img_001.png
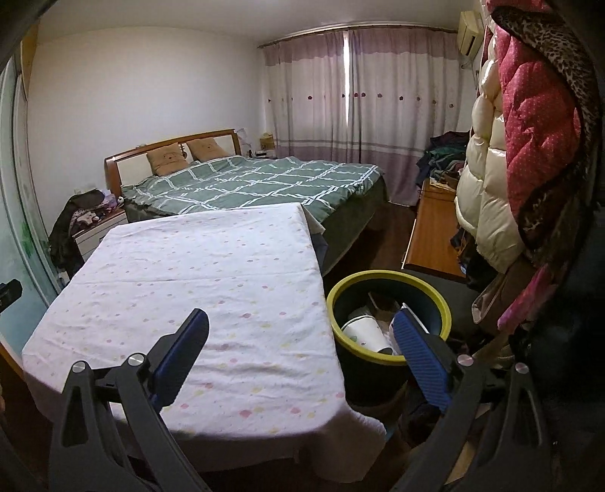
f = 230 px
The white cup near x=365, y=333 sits 14.4 in from the camera.
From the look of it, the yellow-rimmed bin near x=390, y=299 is 18.6 in from the camera.
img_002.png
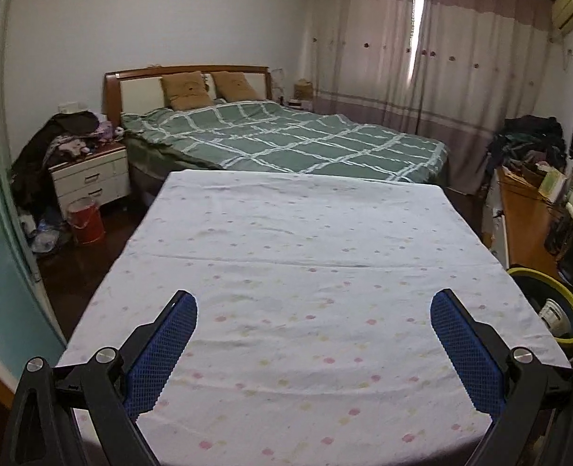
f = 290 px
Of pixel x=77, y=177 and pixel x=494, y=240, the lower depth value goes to pixel x=494, y=240.
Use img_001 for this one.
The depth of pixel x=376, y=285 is 18.8 in.
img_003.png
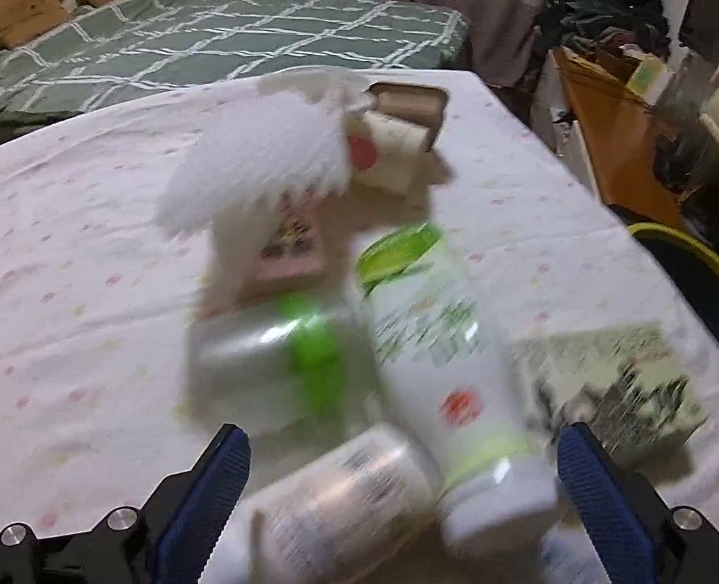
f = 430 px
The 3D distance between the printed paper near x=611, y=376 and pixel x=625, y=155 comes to 38.2 in.
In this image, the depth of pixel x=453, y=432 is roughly 5.1 in.
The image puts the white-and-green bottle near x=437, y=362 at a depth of 5.8 in.
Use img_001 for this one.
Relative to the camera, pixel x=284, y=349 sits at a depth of 10.3 in.
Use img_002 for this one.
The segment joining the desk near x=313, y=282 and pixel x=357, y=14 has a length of 141.7 in.
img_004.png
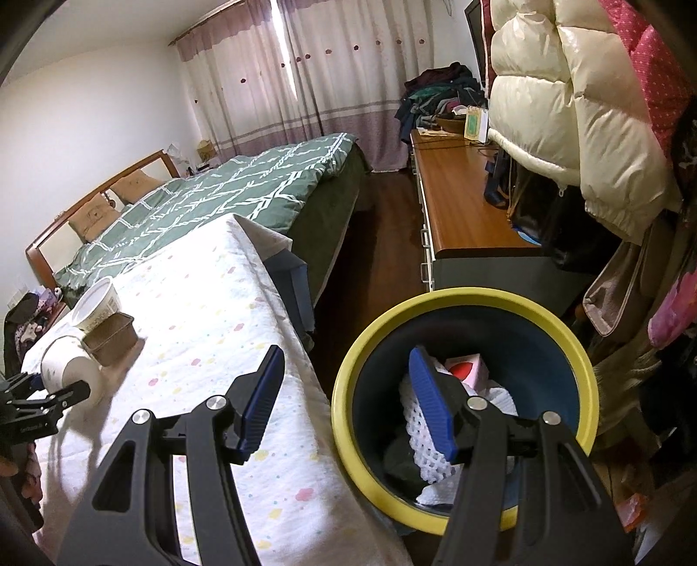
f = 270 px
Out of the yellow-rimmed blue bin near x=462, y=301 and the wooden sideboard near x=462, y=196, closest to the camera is the yellow-rimmed blue bin.
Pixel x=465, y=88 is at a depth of 56.1 in.
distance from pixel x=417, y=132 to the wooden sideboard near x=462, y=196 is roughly 45.8 in
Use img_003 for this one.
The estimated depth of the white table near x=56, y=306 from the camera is 8.8 in.
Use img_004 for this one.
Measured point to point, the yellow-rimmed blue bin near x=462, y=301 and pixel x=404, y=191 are 87.6 in apart.
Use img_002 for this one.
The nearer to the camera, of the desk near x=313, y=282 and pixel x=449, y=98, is the desk near x=313, y=282.
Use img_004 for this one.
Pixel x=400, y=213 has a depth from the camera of 78.1 in.
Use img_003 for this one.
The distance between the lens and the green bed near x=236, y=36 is 49.4 in.
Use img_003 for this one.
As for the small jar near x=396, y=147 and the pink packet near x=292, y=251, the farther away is the small jar.
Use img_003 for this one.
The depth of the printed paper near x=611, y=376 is 7.2 in.
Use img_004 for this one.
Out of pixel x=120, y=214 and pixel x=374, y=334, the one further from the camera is pixel x=120, y=214.
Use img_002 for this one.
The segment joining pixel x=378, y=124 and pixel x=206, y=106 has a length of 76.1 in.
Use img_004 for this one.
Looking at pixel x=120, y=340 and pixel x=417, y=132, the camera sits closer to pixel x=120, y=340.
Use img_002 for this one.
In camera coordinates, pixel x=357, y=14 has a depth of 104.8 in.
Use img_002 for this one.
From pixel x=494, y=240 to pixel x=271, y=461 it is 54.4 in.
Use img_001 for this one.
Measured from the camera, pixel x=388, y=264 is 70.6 in away.
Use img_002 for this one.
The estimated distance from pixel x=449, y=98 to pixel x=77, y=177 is 135.1 in.
